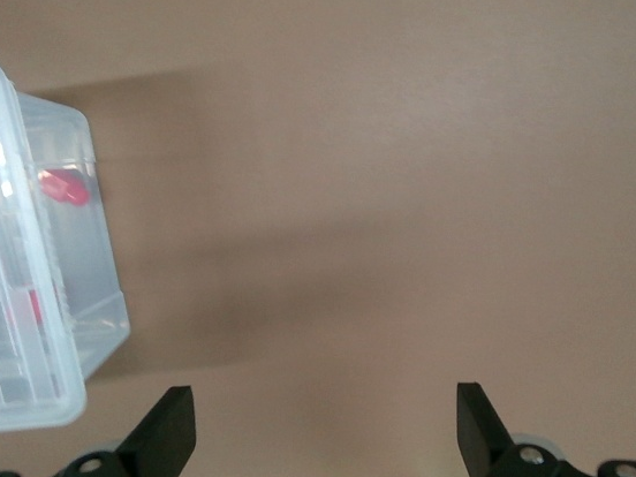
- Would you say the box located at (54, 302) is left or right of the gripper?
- Left.
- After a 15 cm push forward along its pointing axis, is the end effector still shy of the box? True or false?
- True.
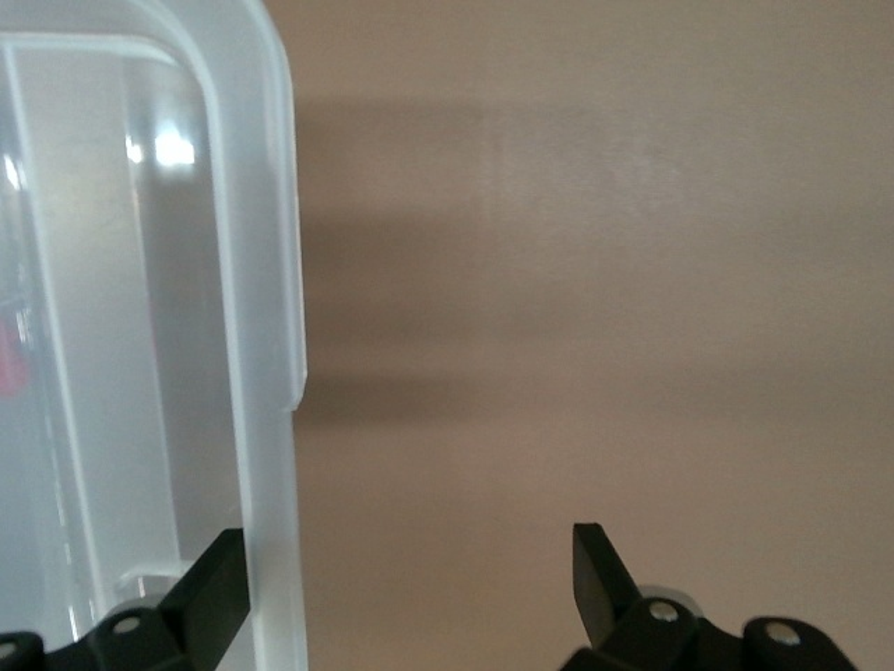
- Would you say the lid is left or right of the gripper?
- Left.
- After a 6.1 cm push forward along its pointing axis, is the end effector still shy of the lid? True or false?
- True.
